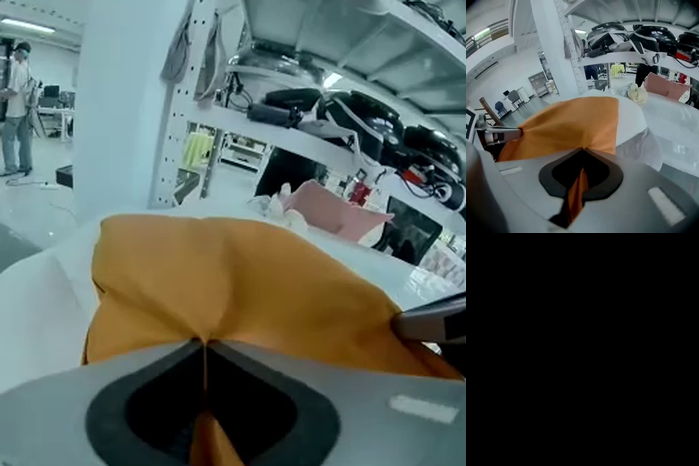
The spot at pixel x=209, y=80 appears at a camera distance of 45.9 centimeters.
The distance from the camera to the spot at pixel x=228, y=117 is 45.6 centimeters.
Looking through the camera, the spot at pixel x=89, y=163 is about 46.3 centimeters away.
Given the spot at pixel x=51, y=268 and the spot at pixel x=199, y=66, the farther one from the lens is the spot at pixel x=199, y=66.
Looking at the spot at pixel x=331, y=250 and the spot at pixel x=329, y=132, what sits nearer the lens is the spot at pixel x=329, y=132.
The estimated distance from the spot at pixel x=228, y=117 to the spot at pixel x=209, y=80 is 12.4 centimeters.
